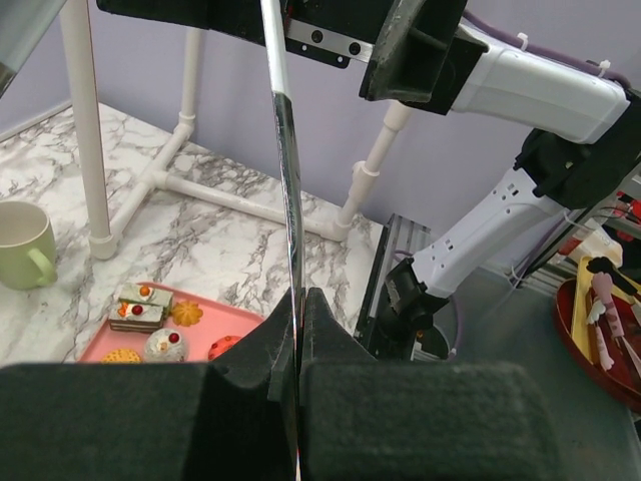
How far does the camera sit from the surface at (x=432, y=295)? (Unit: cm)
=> 54.4
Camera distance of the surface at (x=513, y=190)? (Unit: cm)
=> 45.3
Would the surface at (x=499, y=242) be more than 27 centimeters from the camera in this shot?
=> yes
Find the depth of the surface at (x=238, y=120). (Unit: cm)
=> 83.9
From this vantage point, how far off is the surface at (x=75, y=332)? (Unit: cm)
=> 51.2
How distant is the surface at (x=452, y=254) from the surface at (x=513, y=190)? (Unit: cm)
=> 11.0
